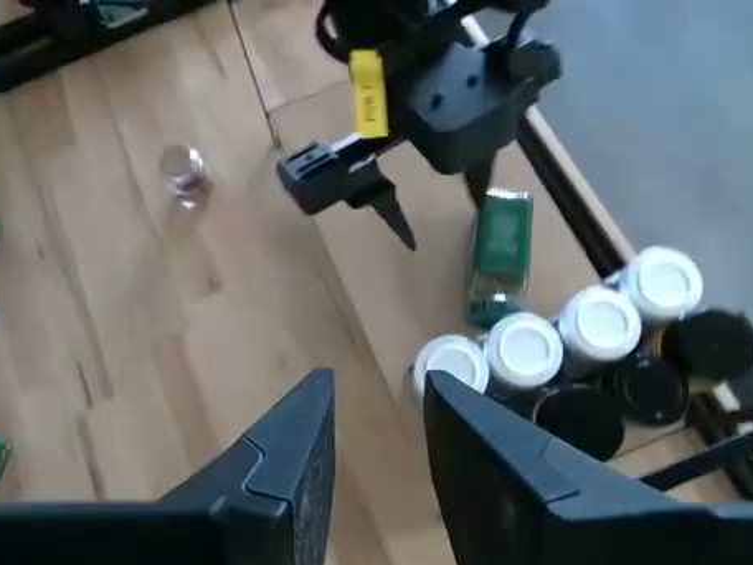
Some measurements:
The span of the white lid at <522, 346> from edge to edge is 4.7cm.
The span of the white-lidded jar at <598, 319> from edge to edge is 4.8cm.
The distance from the camera to the white-lidded jar at <598, 319> comes out to 32.4cm.
